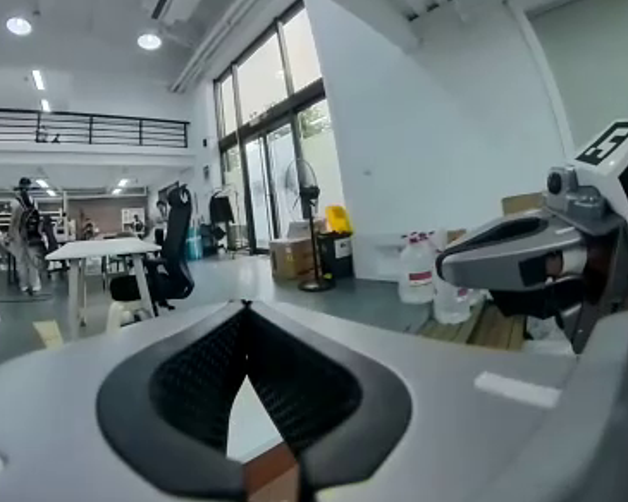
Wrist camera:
**Distance between point (136, 272) and point (270, 62) please
A: 847 centimeters
B: 437 centimeters
C: 226 centimeters
D: 1642 centimeters**
B: 437 centimeters

**camera to point (270, 62) distance pls
A: 179 centimeters
B: 381 centimeters**
B: 381 centimeters

**From where the camera sits, does point (114, 293) lie nearer than point (353, 121)?
A: No
B: Yes**
B: Yes

**need distance point (353, 121) to point (418, 174)
A: 24 centimeters
B: 99 centimeters
C: 39 centimeters
D: 62 centimeters**
B: 99 centimeters

**Is point (418, 174) or is point (369, 9) the farther one from the camera?
A: point (369, 9)
B: point (418, 174)**
B: point (418, 174)

**Assess if point (31, 107) is at a larger distance from the camera than point (136, 272).
A: Yes
B: No**
A: Yes

**What is the true 3D distance from point (31, 107) to point (114, 293)?
A: 782 centimeters
B: 380 centimeters
C: 1123 centimeters
D: 545 centimeters**
D: 545 centimeters

